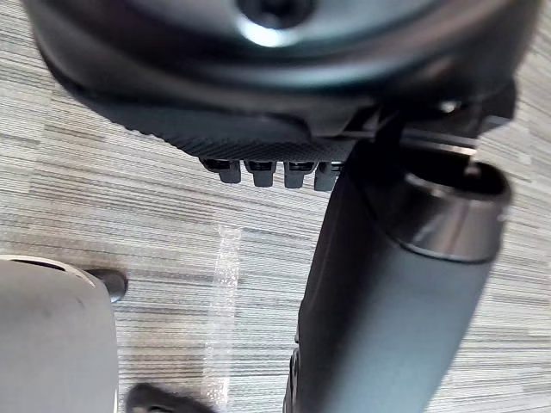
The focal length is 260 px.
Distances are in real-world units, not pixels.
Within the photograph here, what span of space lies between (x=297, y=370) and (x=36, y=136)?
62.2 centimetres

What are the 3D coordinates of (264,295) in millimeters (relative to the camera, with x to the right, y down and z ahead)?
(-46, 161, 543)

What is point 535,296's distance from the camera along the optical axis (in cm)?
80.0

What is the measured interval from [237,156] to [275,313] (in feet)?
1.708

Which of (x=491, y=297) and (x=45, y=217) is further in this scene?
(x=491, y=297)

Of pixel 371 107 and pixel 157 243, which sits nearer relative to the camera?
pixel 371 107

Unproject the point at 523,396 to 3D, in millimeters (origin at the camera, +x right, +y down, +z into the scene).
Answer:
(714, 531, 750)

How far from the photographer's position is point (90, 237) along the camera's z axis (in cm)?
46.4

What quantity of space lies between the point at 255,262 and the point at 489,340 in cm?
71.8

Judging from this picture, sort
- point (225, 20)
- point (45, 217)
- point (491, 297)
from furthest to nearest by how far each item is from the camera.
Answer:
point (491, 297), point (45, 217), point (225, 20)

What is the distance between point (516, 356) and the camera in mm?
754

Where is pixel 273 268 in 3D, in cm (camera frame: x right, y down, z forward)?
(-2.8, 10.4, 55.3)

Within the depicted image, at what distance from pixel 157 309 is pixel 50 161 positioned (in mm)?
328

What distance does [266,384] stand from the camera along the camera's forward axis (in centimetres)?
53.0

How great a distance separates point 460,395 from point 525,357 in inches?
10.96

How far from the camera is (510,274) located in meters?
0.775

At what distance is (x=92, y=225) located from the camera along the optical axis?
0.466 meters

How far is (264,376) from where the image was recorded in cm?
53.0

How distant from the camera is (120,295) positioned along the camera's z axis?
465 mm

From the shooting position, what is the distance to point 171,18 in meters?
0.039

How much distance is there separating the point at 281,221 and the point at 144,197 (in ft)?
0.902

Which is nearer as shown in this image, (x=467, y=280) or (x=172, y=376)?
(x=467, y=280)

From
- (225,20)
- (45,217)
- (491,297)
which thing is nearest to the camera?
(225,20)
